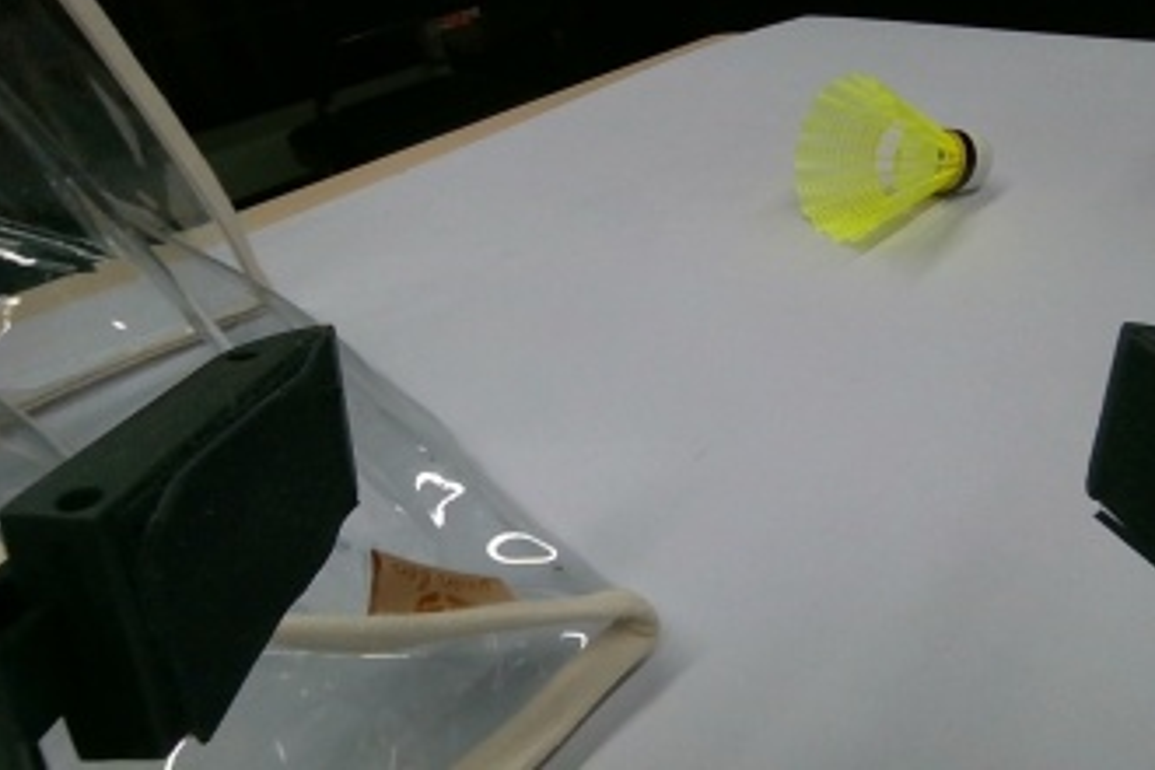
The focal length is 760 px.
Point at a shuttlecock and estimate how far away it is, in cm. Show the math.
Pixel: (880, 159)
Endpoints: (829, 238), (910, 107)
Span in the image = sqrt((910 - 829)^2 + (238 - 107)^2) = 154 px
Physical span: about 6.1 cm
Depth = focal length * physical span / span in the image = 760 * 6.1 / 154 = 30.1 cm
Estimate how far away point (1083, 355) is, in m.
0.238
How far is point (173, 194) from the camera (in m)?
0.281
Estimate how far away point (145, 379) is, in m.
0.267
